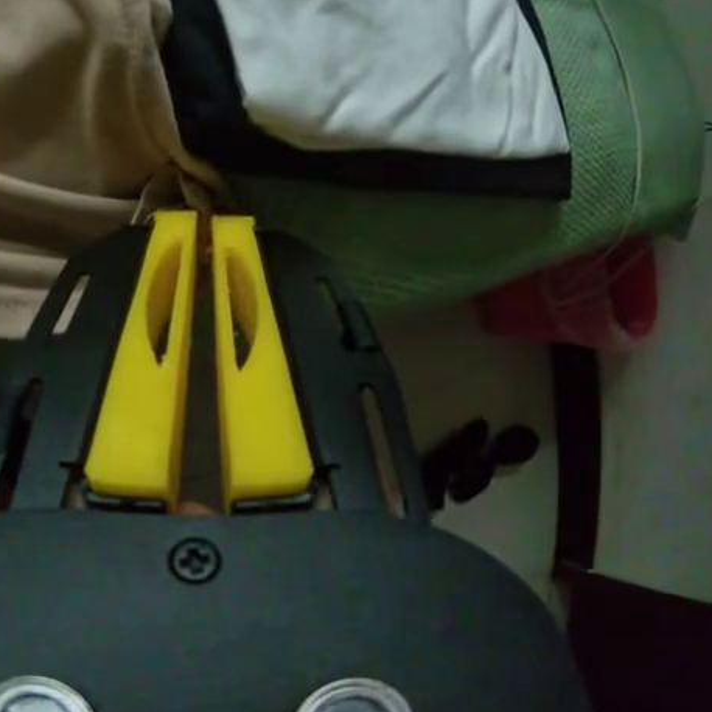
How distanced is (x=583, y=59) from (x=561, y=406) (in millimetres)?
1230

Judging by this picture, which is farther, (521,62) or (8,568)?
(521,62)

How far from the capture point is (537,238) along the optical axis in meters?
0.387

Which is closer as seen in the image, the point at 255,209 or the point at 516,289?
the point at 255,209

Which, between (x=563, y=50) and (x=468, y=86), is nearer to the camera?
(x=468, y=86)

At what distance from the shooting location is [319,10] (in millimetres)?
177

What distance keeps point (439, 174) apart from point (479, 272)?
0.413ft

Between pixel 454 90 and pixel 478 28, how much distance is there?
0.088m

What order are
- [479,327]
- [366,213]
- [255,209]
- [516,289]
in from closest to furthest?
[255,209] → [366,213] → [516,289] → [479,327]

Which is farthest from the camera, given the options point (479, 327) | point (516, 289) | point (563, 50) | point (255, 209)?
point (479, 327)

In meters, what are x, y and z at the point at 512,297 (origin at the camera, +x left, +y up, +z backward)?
(-0.384, 0.123, -1.058)

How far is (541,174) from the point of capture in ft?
1.075

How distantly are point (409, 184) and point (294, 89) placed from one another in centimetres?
10.0

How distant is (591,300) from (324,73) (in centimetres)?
78.5

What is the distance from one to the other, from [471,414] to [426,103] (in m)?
1.070

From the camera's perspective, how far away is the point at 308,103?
0.175 meters

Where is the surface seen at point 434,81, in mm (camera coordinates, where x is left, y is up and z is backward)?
(-58, 160, -234)

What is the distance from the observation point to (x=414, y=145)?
228mm

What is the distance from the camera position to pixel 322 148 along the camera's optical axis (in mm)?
198

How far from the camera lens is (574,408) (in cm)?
140.2

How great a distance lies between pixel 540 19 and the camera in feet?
1.136

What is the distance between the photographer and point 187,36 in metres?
0.145

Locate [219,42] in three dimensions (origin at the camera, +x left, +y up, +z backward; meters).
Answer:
(0.053, 0.137, -0.151)
